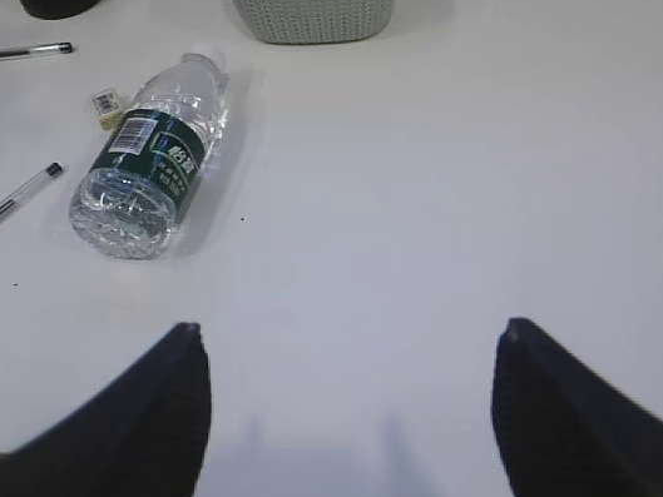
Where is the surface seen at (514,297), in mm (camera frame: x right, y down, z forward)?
(109, 29, 367)

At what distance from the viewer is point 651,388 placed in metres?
0.33

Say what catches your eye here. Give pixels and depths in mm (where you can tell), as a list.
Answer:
- water bottle [152, 158]
- eraser [105, 103]: 484 mm

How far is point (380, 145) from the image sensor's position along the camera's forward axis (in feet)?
1.47

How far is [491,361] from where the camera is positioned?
0.35 meters

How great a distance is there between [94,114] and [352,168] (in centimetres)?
21.8

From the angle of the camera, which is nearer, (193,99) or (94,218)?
(94,218)

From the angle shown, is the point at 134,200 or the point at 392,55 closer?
the point at 134,200

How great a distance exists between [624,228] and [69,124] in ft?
1.36

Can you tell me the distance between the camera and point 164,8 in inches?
22.61

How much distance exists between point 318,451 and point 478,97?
0.29m

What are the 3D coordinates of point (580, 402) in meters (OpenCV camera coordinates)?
(0.035, 0.021, 0.086)

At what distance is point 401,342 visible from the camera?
0.36m

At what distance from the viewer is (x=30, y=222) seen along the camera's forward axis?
0.44 m

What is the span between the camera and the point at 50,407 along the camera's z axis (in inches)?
14.10

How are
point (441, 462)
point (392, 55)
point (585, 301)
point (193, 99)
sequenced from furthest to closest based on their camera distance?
1. point (392, 55)
2. point (193, 99)
3. point (585, 301)
4. point (441, 462)

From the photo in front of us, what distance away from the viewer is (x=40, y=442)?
0.08 metres

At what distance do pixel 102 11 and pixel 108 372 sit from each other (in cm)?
37.4
